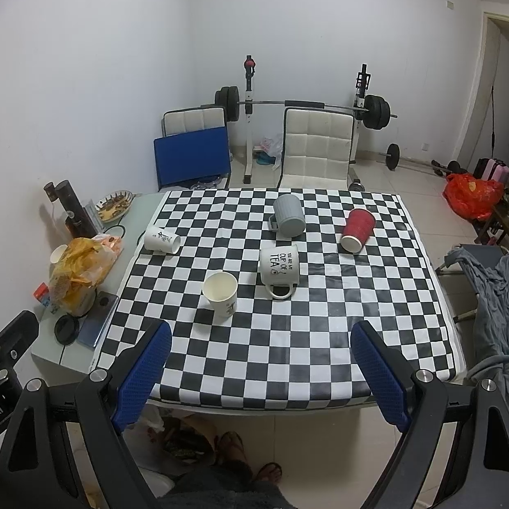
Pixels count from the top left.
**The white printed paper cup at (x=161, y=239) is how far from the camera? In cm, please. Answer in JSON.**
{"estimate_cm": 67.5}

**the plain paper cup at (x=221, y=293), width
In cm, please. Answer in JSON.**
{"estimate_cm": 7.0}

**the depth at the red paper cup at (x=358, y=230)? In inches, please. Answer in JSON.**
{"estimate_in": 26.5}

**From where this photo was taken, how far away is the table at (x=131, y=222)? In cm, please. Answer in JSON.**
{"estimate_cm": 82.1}

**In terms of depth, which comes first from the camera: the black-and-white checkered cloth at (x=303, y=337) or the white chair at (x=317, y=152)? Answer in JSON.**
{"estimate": "black-and-white checkered cloth"}

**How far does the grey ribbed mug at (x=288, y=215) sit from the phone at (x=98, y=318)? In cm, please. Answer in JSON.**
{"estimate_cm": 59.9}

